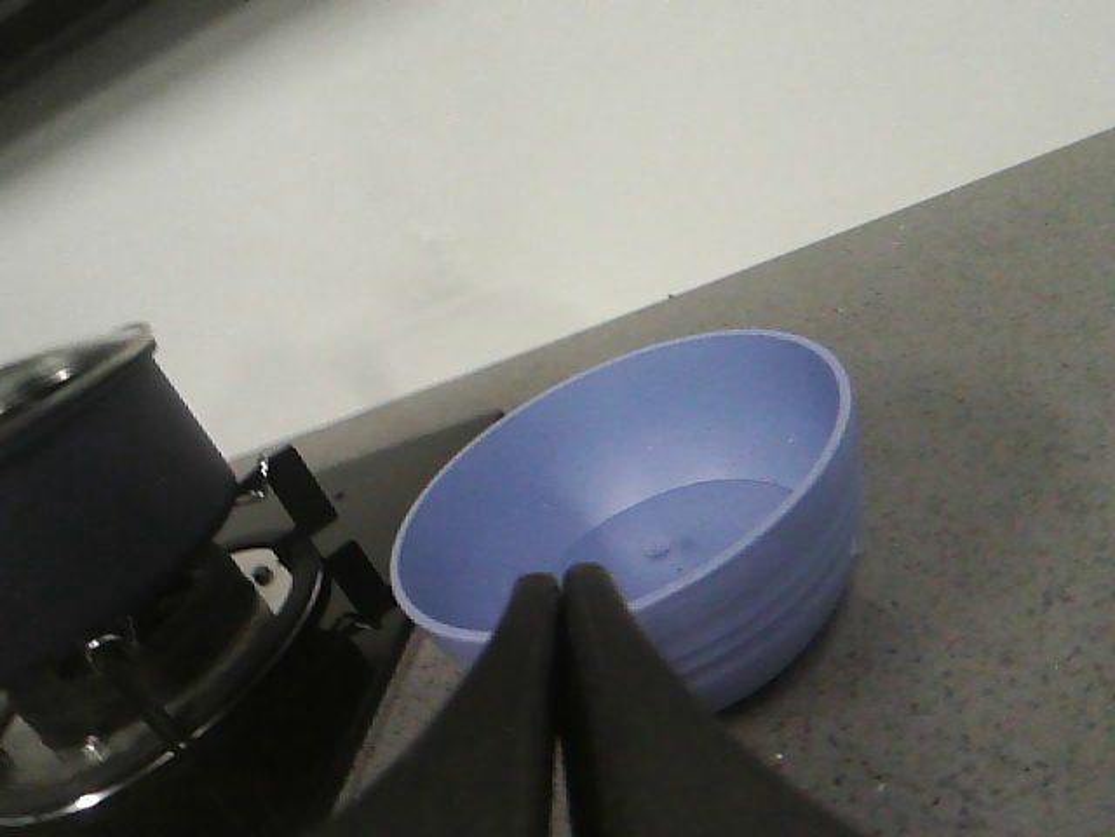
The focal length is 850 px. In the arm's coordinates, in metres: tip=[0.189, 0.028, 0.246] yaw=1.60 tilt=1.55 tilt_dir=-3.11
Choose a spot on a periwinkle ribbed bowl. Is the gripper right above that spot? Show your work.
Periwinkle ribbed bowl: pixel (690, 466)
Spot straight below the gripper: below the image
Offset right in the image: about 0.014 m
Offset up in the image: about 0.199 m
Image right, in the arm's axes = (cos(yaw), sin(yaw)) = (cos(1.60), sin(1.60)) = (-0.029, 1.000)
Image up, in the arm's axes = (-sin(yaw), cos(yaw)) = (-1.000, -0.029)
Move = offset right * image right + offset up * image up = 0.014 * (-0.029, 1.000) + 0.199 * (-1.000, -0.029) = (-0.199, 0.008) m
New position = tip + move = (0.189, 0.028) + (-0.199, 0.008) = (-0.010, 0.036) m
Length of the move = sqrt((-0.199)^2 + 0.008^2) = 0.199 m
Lined up (within 0.02 m)? 0.199 >= 0.02, so no
